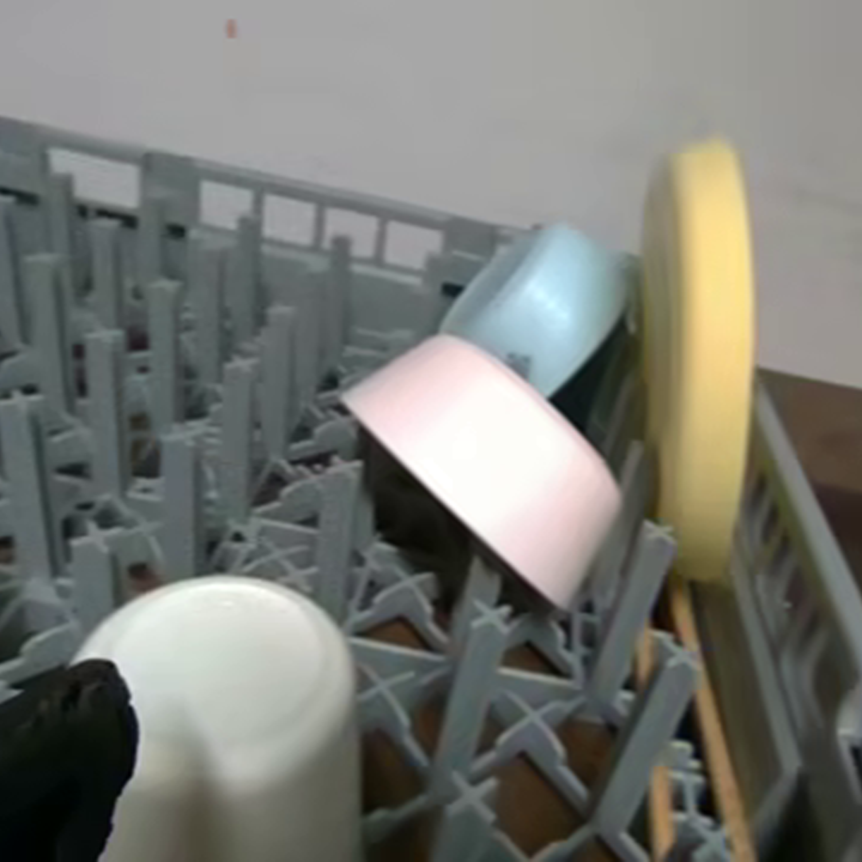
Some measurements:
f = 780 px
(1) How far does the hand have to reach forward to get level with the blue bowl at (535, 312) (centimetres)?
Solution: Looks like 29.3 cm.
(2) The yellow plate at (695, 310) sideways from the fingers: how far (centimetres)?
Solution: Should be 6.7 cm to the right.
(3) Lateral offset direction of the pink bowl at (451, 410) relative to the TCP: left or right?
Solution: The pink bowl at (451, 410)? left.
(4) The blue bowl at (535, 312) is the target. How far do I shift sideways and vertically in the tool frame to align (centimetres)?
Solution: To line the gripper up with the blue bowl at (535, 312) in its own frame, it should move 1.8 cm to the right and 4.2 cm down.
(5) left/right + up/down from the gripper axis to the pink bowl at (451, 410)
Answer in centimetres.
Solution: Move 1.5 cm to the left and 3.5 cm down.
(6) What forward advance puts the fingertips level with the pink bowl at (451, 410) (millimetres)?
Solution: I'd say 164 mm.
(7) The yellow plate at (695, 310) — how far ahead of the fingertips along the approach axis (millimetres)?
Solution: 181 mm in the pointing direction.
